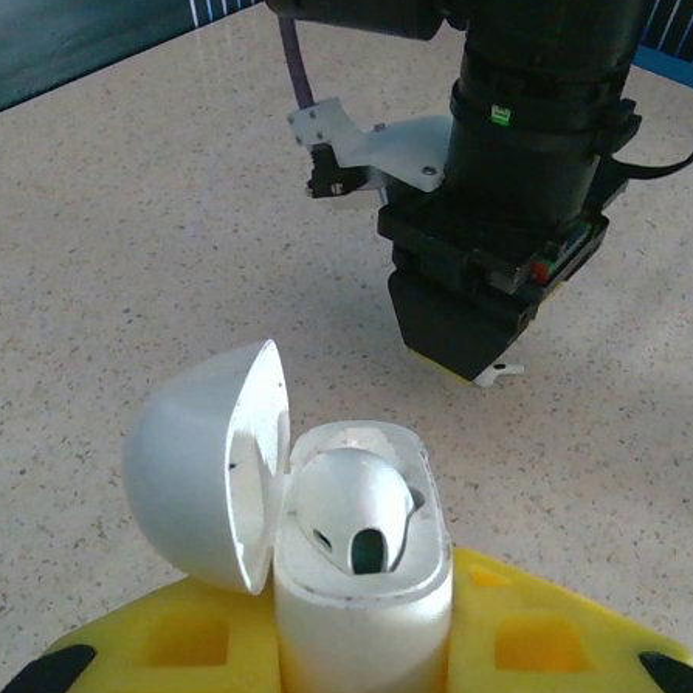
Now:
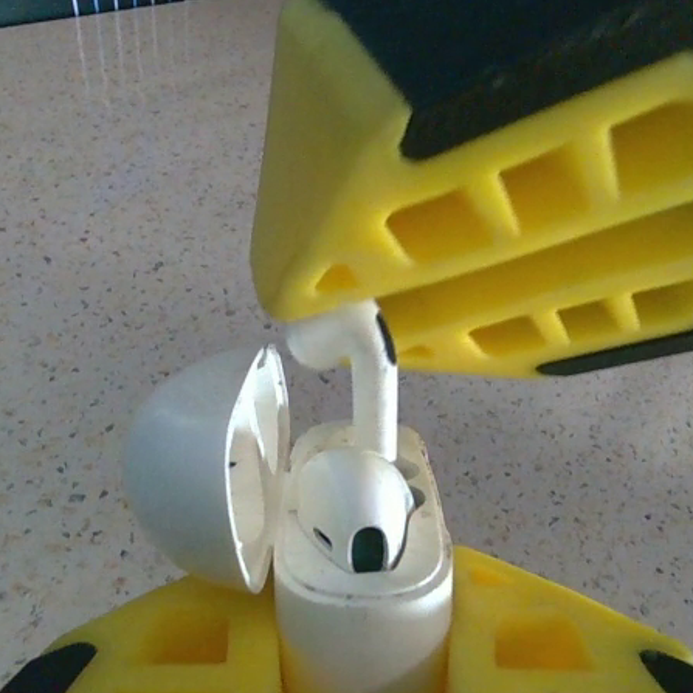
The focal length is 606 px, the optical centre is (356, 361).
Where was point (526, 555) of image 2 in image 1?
[531, 431]
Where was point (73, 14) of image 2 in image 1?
[194, 27]
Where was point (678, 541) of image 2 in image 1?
[639, 423]
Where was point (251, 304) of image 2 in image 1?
[352, 271]
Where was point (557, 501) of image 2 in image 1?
[557, 398]
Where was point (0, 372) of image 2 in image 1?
[202, 327]
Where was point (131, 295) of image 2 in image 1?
[271, 269]
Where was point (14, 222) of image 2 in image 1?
[189, 221]
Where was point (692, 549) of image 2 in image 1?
[649, 428]
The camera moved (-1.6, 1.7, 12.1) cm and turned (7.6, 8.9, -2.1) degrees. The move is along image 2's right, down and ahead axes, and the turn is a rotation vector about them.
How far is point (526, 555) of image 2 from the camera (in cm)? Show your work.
Match in image 1: (531, 431)
Lens distortion: small
With the camera's turn undone = (531, 431) rotated by (-7.6, -8.9, 2.1) degrees = (431, 515)
Shift in x = 431 − 526 = -95 px
Pixels from centre = 431 − 356 = 75 px
Depth = (focal length × move right − pixels from centre × move ahead) / shift = (606 × (-1.6) − 75 × 12.1) / (-95) = (-969.6 − 907.5) / (-95) = -1877.1 / (-95) = 19.8 cm
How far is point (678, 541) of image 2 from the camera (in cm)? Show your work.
Match in image 1: (639, 423)
Lens distortion: small
With the camera's turn undone = (639, 423) rotated by (-7.6, -8.9, 2.1) degrees = (532, 508)
Shift in x = 532 − 678 = -146 px
Pixels from centre = 532 − 356 = 176 px
Depth = (focal length × move right − pixels from centre × move ahead) / shift = (606 × (-1.6) − 176 × 12.1) / (-146) = (-969.6 − 2129.6) / (-146) = -3099.2 / (-146) = 21.2 cm
